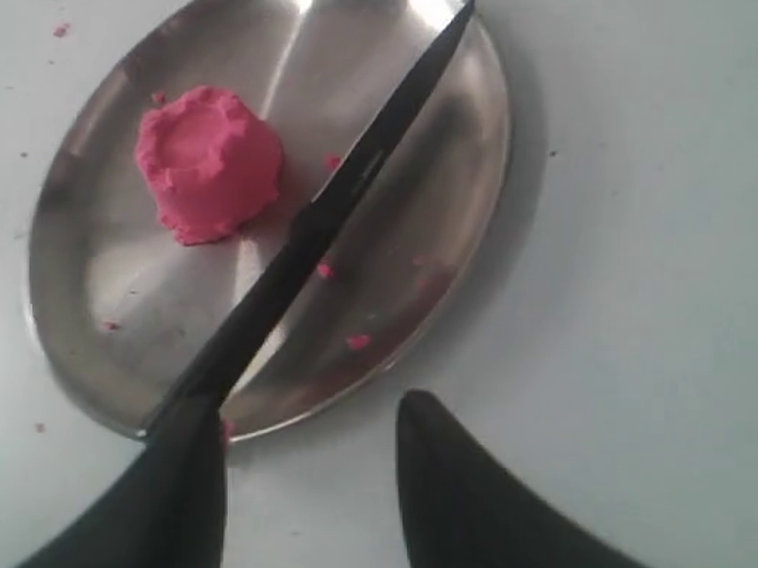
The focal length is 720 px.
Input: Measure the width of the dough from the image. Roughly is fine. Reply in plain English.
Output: Looks like 65 millimeters.
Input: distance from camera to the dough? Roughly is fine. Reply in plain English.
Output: That's 326 millimeters.
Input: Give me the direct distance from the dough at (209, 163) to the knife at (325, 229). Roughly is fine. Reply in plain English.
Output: My estimate is 63 millimeters.
